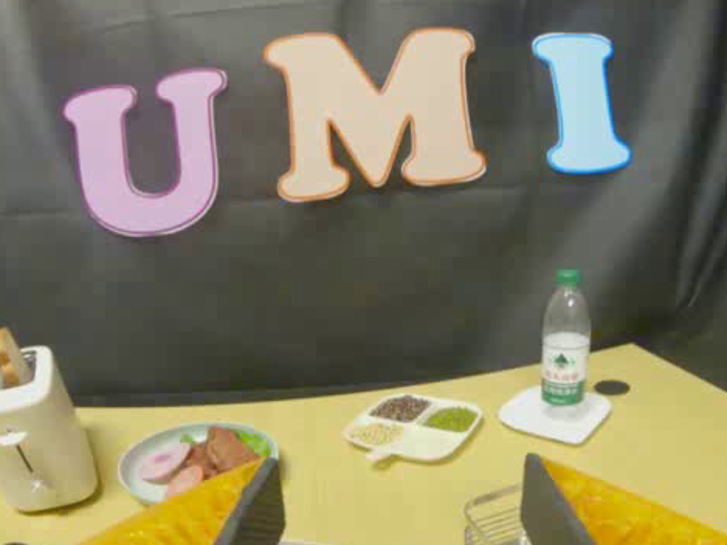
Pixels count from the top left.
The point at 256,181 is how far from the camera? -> 32.4 inches
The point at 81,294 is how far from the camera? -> 32.4 inches
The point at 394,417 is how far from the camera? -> 26.7 inches
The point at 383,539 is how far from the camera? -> 16.9 inches
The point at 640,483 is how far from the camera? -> 17.7 inches
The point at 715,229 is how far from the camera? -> 35.1 inches
